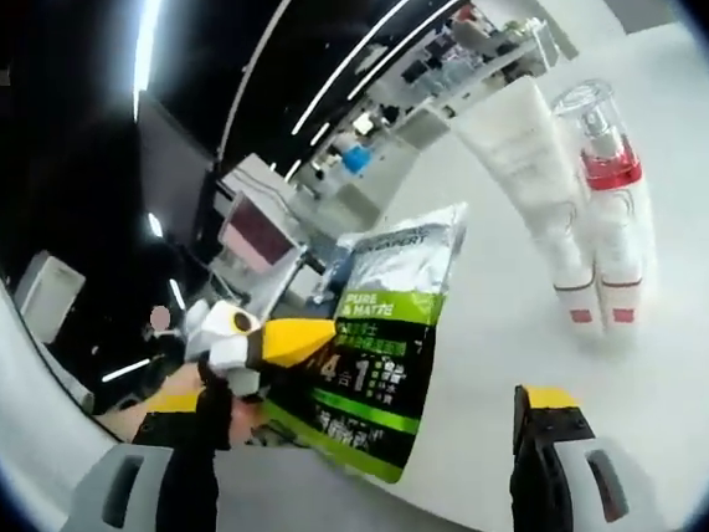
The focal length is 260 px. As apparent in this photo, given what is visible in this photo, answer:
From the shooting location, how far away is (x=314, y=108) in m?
4.31

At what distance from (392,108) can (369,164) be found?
2.03m

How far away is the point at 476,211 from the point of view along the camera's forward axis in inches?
16.44

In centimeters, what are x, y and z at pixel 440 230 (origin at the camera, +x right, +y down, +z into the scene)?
(5.1, -2.2, 15.2)

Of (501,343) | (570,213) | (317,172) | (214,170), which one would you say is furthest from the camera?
(317,172)

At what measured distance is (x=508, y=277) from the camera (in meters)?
0.27

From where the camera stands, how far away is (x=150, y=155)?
0.57m

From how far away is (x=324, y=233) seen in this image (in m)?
4.01

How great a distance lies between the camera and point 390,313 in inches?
5.41

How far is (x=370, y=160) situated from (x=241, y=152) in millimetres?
2824

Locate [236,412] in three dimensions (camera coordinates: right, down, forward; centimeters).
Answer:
(-10.7, 12.9, 19.2)

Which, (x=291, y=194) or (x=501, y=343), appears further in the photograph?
(x=291, y=194)

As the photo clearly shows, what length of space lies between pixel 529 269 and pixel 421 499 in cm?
25.7

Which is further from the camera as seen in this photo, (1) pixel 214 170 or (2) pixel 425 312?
(1) pixel 214 170

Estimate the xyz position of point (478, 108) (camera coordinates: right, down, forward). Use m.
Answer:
(0.066, -0.085, 0.112)

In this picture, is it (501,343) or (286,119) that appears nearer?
(501,343)

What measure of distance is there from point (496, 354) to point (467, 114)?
8.11 inches

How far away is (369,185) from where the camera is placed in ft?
10.00

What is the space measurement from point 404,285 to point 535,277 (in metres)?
0.18

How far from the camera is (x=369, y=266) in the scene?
0.568 ft

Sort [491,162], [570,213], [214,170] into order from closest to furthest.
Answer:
[570,213] → [491,162] → [214,170]

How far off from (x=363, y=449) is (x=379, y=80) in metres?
4.98

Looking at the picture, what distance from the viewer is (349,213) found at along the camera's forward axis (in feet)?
12.26
